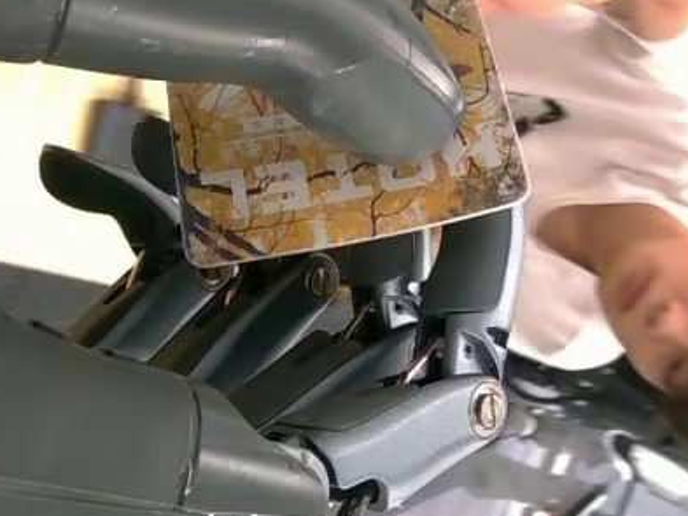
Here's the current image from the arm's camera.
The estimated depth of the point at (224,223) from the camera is 124 mm.
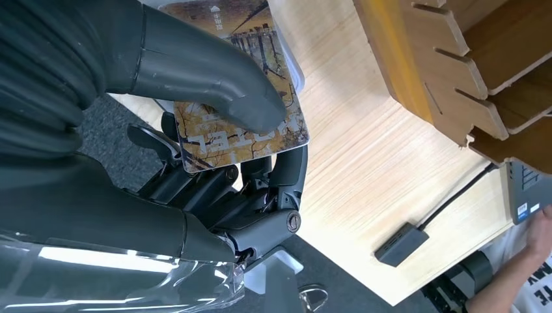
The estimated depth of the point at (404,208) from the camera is 364 mm.
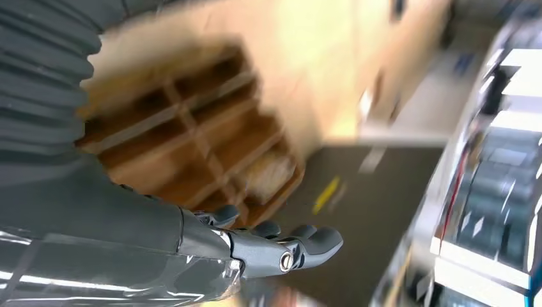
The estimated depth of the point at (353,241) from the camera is 374 mm.
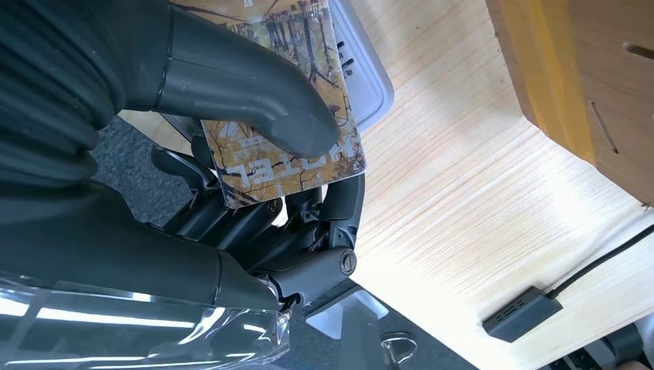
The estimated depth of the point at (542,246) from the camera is 292 mm.
